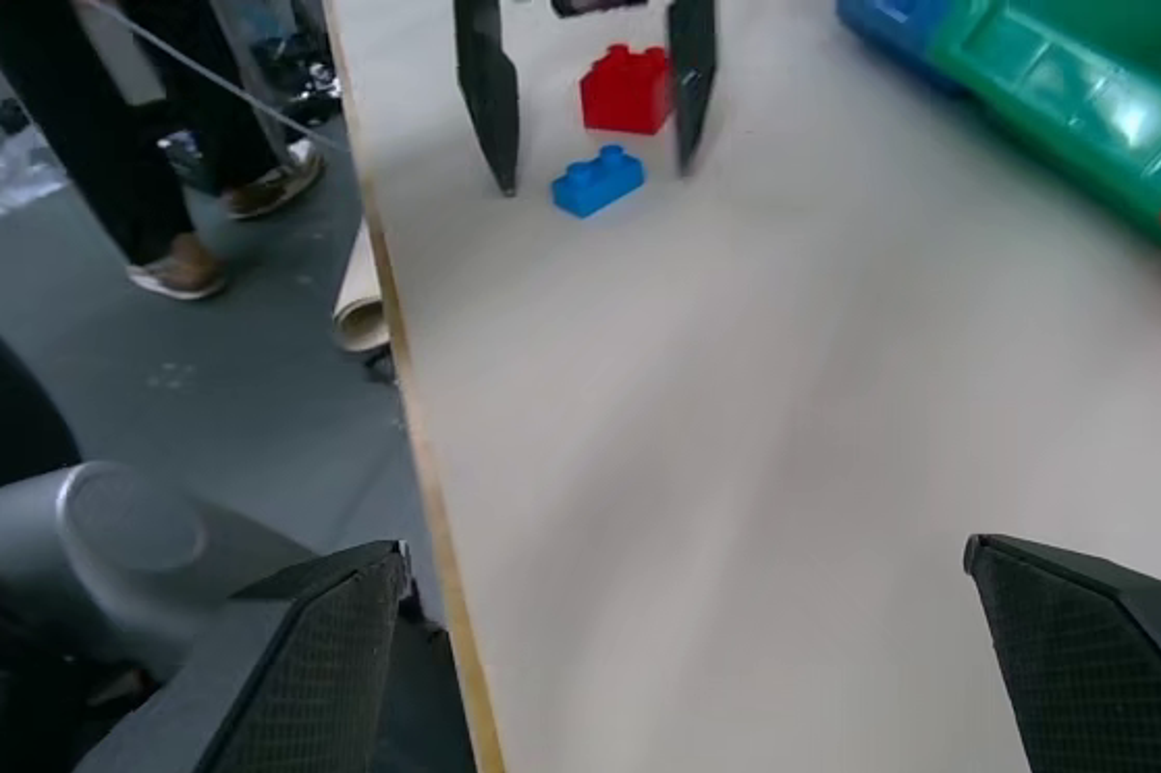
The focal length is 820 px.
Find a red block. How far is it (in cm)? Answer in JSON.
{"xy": [630, 84], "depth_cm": 31.1}
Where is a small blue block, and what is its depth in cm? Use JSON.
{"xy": [603, 181], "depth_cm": 28.1}
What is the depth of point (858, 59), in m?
0.349
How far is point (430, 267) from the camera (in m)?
0.269
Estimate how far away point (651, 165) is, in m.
0.302
